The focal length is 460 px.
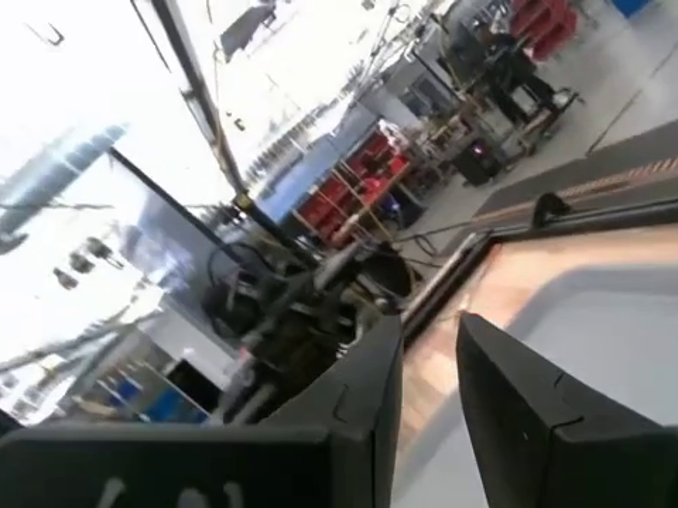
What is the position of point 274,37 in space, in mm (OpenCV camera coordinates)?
(-645, -2214, 4761)

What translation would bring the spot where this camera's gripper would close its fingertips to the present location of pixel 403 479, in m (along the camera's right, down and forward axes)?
(0.045, 0.214, 0.360)

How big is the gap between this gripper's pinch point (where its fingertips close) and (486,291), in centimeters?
59.6

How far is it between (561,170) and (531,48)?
179.1 cm

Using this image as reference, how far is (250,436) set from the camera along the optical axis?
35 millimetres

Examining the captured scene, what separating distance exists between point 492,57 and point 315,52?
181.3 cm

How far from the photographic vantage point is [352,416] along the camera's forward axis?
0.062m

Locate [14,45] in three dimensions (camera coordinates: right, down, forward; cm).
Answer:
(-228.7, -147.9, 348.9)

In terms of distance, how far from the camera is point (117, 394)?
4.566 meters

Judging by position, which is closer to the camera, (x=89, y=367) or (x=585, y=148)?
(x=585, y=148)

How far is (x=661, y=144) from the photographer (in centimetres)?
240.8

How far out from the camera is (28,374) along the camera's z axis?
440.7 cm

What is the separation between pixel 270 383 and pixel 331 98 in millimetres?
4172

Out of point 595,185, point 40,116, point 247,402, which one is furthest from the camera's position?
point 40,116

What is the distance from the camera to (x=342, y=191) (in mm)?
4999

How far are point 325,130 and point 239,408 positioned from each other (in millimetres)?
4090

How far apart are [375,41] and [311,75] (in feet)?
2.530

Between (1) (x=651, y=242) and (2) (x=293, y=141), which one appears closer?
(1) (x=651, y=242)

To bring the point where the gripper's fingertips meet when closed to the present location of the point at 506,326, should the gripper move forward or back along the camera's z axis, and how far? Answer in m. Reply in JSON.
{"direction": "forward", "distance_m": 0.381}

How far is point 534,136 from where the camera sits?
14.793 ft

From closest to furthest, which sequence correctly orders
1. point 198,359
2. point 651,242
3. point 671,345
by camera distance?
point 671,345, point 651,242, point 198,359

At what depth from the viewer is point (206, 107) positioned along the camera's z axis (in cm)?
413.9

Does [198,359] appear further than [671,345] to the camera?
Yes

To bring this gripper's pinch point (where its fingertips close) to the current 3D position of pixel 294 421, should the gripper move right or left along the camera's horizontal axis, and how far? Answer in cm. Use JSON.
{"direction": "left", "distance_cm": 2.8}

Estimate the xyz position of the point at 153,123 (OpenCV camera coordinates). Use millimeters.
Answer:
(-1703, -1208, 4423)

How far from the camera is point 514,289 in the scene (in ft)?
1.943

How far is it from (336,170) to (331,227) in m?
0.628
